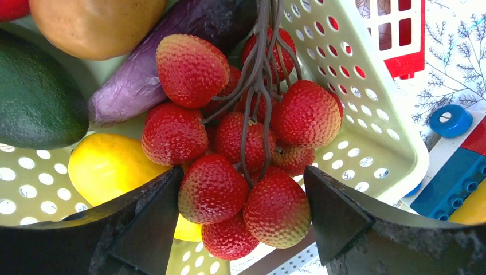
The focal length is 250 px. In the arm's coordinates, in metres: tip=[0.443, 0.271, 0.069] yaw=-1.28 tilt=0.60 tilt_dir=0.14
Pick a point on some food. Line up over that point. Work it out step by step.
Food: pixel (44, 122)
Spot straight below the gripper: (244, 170)
Offset right in the image ≈ -0.112 m
Offset up in the image ≈ 0.031 m
Image right, in the arm's axes = (cos(yaw), sin(yaw)) = (cos(-1.28), sin(-1.28)) = (0.287, -0.958)
Image up, in the arm's axes = (-sin(yaw), cos(yaw)) = (0.958, 0.287)
Move = offset right · image right + offset up · image up = -0.112 · (0.287, -0.958) + 0.031 · (0.958, 0.287) = (-0.002, 0.116) m
Target = tip + move = (0.443, 0.271) + (-0.002, 0.116) = (0.441, 0.387) m
Length of the move = √((-0.002)² + 0.116²) = 0.116 m
Lined up already (within 0.02 m)? 0.116 ≥ 0.02, so no
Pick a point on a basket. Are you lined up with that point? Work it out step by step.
Basket: pixel (375, 157)
Spot straight below the gripper: (244, 170)
Offset right in the image ≈ 0.093 m
Offset up in the image ≈ 0.000 m
Image right, in the arm's axes = (cos(yaw), sin(yaw)) = (cos(-1.28), sin(-1.28)) = (0.287, -0.958)
Image up, in the arm's axes = (-sin(yaw), cos(yaw)) = (0.958, 0.287)
Move = offset right · image right + offset up · image up = 0.093 · (0.287, -0.958) + 0.000 · (0.958, 0.287) = (0.027, -0.089) m
Target = tip + move = (0.443, 0.271) + (0.027, -0.089) = (0.470, 0.182) m
Length of the move = √(0.027² + (-0.089)²) = 0.093 m
Lined up (within 0.02 m)? 0.093 ≥ 0.02, so no
